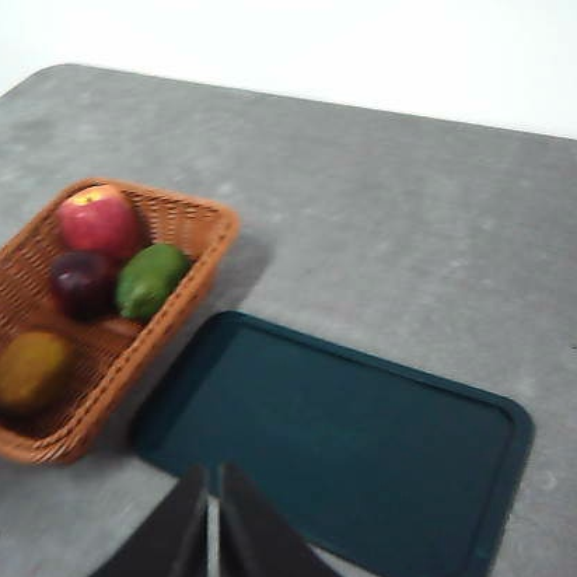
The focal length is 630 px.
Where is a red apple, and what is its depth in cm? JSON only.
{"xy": [98, 217], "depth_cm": 56.2}
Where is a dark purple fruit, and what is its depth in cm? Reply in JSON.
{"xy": [84, 279], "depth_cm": 53.3}
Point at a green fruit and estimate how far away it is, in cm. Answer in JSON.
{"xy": [153, 276], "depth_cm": 52.6}
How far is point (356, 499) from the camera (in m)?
0.43
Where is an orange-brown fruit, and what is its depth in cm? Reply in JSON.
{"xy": [28, 366], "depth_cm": 48.2}
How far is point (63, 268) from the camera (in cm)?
53.8
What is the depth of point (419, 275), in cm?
56.8
